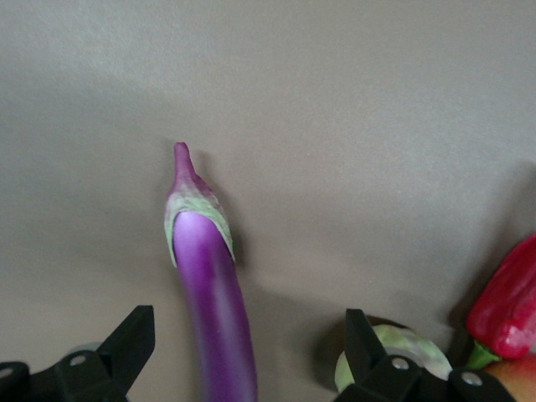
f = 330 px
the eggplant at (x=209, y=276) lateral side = Left.
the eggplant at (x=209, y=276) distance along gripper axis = 3.1 cm.
